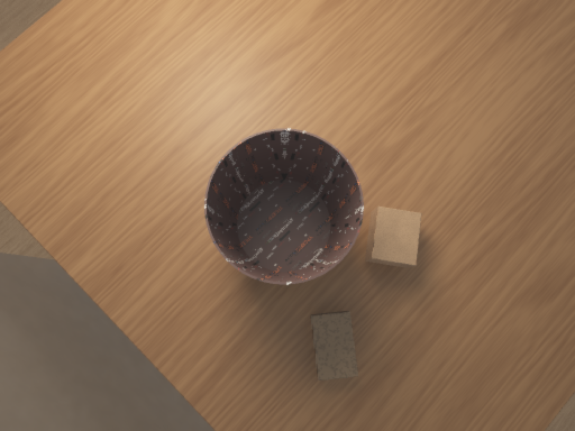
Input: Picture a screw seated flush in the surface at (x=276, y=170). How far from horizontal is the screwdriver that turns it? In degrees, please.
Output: 11
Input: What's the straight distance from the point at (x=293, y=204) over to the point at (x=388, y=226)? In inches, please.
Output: 6
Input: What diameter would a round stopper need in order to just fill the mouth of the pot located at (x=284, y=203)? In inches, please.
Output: 7
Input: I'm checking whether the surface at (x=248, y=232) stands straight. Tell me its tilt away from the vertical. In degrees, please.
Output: 90
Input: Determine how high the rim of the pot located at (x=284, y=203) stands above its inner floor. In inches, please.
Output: 6
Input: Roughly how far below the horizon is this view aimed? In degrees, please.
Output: 80
